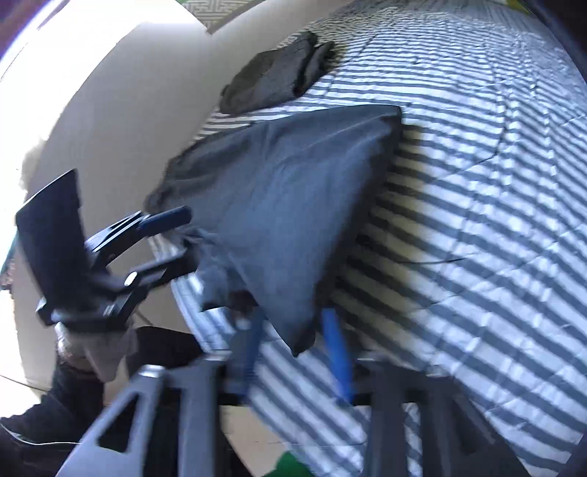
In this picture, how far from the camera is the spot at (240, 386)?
~6.9 cm
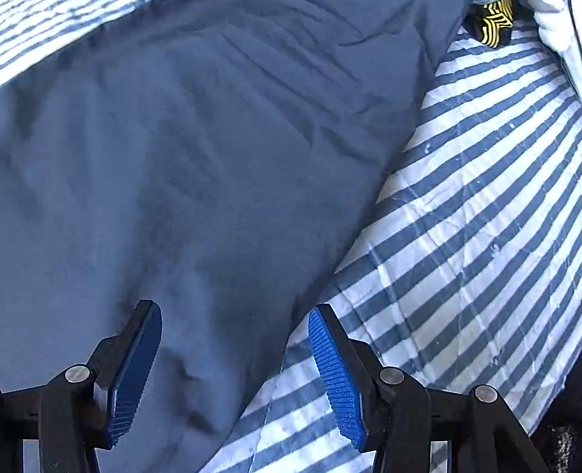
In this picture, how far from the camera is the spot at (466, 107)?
~28.8 cm
